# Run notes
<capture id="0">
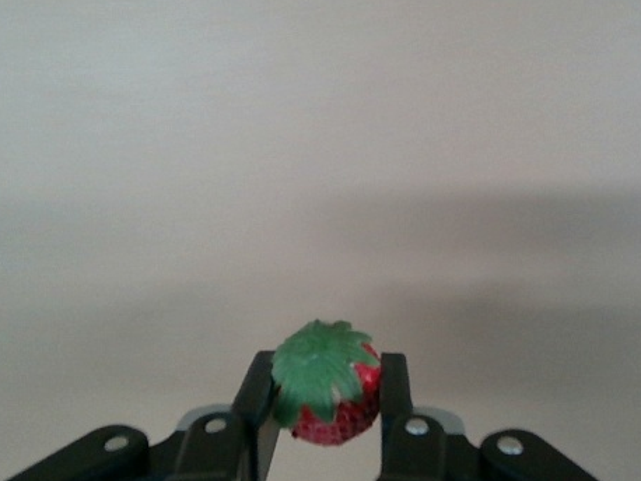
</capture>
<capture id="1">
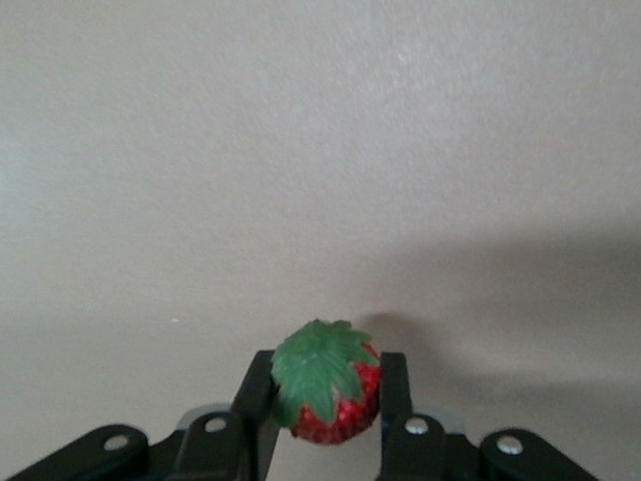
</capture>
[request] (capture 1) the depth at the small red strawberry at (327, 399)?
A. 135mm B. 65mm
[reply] A
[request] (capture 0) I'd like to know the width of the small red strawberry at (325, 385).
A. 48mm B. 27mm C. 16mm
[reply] B
